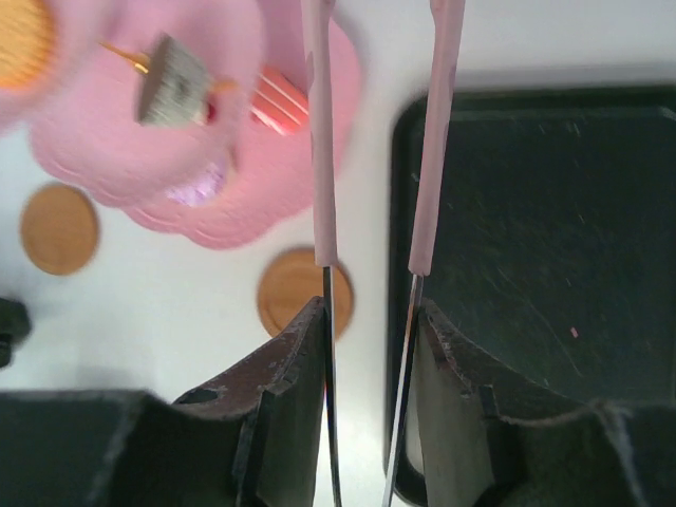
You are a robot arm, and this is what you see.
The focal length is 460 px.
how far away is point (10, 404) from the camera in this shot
3.5 cm
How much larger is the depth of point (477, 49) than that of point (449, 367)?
27.4 cm
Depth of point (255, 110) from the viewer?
38.4 cm
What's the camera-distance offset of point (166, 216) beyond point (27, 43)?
22.2 cm
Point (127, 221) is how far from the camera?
45.9 cm
